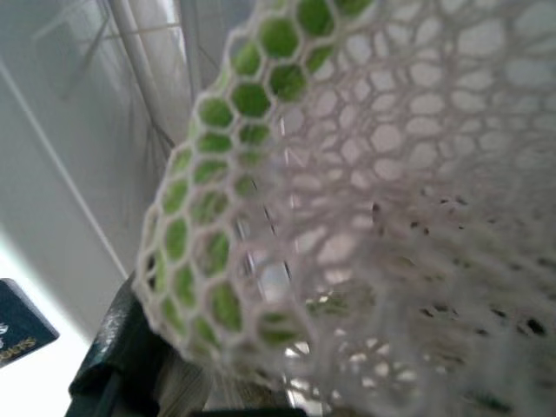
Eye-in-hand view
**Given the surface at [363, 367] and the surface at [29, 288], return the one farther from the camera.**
The surface at [29, 288]

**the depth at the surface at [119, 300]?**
2.9 inches

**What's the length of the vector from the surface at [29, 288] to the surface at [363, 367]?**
5.1 inches

